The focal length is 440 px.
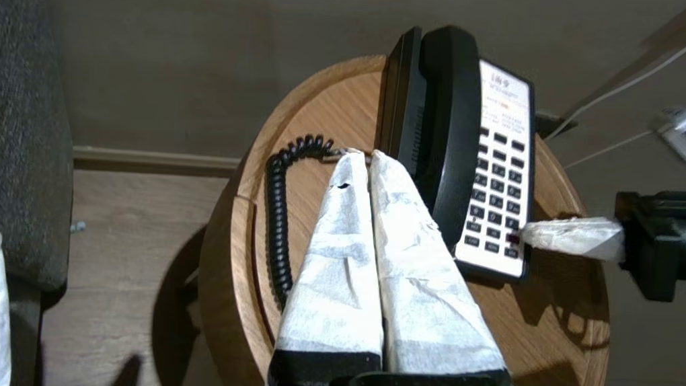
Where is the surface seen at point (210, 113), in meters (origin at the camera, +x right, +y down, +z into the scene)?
(-0.206, -0.122, 0.672)

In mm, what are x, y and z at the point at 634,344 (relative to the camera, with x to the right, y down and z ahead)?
(655, 341, 1009)

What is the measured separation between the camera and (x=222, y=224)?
0.335m

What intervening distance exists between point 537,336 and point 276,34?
0.429 m

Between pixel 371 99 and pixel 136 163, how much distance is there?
578mm

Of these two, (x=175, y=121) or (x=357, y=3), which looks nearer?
(x=357, y=3)

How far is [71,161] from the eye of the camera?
2.058 feet

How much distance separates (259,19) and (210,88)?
0.156 m

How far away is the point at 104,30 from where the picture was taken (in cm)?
46.2

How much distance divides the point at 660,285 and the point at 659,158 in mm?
785

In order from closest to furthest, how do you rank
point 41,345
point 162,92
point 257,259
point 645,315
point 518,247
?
point 257,259 → point 518,247 → point 162,92 → point 41,345 → point 645,315

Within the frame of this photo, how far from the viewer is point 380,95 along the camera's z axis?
42.7cm

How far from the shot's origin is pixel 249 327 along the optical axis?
11.83 inches

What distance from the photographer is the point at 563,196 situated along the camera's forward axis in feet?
1.690

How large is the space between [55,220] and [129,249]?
322 millimetres

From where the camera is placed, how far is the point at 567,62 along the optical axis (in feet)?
2.183

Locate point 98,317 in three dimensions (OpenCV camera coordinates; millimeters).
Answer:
(-437, 223, 767)

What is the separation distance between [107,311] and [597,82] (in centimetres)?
93.4

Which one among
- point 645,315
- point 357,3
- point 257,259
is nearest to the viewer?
point 257,259

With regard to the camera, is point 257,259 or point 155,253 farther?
point 155,253

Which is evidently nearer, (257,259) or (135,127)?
(257,259)

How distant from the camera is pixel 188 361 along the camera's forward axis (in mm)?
815

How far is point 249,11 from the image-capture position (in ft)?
1.539
